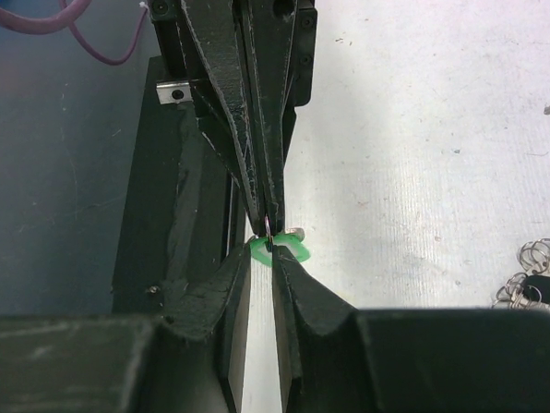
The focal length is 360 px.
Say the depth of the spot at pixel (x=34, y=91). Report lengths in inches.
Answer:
22.2 in
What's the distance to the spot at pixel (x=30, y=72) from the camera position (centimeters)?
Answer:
58.3 cm
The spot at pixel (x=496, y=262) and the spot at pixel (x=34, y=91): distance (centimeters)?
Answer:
67.0 cm
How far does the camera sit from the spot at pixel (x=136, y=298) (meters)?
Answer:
0.400 m
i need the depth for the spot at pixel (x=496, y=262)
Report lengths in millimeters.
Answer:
326 mm
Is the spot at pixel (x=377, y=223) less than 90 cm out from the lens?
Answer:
Yes
